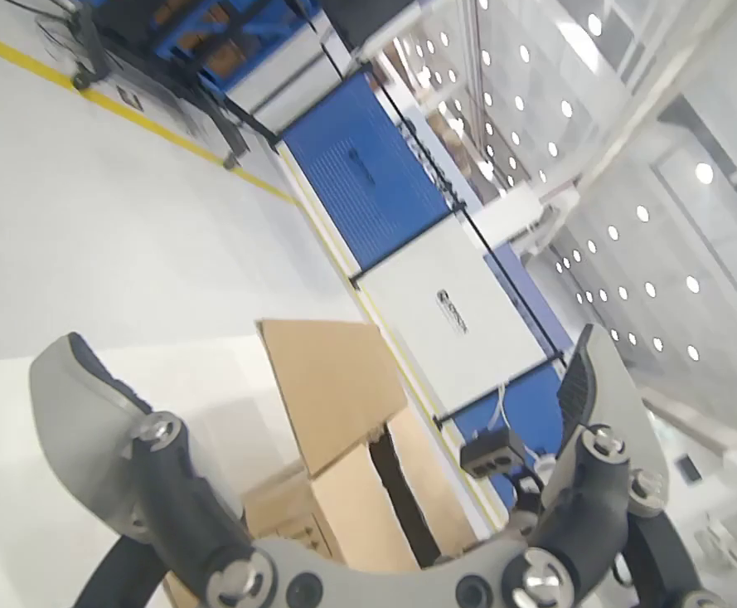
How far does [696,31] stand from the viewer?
134.68 inches

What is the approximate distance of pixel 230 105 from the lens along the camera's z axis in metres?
2.84

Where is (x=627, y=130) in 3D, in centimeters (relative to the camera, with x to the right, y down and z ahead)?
(333.3, -223.6, 485.7)

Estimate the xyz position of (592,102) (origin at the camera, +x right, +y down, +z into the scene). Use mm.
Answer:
(2979, -2692, 5079)

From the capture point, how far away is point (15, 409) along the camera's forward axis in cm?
28.3

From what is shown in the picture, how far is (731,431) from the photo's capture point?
5563mm

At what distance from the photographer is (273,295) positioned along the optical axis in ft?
6.85

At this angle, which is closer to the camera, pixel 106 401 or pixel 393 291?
pixel 106 401

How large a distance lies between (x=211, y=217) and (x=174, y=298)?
2.212ft

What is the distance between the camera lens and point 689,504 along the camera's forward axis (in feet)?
16.16

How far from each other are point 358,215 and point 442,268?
82.3 centimetres

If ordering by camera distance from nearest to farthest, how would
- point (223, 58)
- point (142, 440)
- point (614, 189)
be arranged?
point (142, 440) < point (223, 58) < point (614, 189)

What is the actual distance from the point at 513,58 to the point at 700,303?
15.489 ft

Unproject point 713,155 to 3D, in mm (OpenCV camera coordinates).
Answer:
(4200, -1821, 4458)

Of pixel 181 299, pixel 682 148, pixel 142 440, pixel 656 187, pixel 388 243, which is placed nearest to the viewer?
pixel 142 440

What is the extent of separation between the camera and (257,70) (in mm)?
2776

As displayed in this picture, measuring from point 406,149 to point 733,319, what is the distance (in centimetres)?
572.4

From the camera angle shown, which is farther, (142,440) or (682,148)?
(682,148)

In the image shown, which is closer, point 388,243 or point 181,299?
point 181,299

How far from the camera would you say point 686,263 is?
558.5 centimetres

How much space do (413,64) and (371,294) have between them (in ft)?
14.24

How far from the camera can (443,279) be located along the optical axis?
302.5cm

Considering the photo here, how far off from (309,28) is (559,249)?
6.02 m
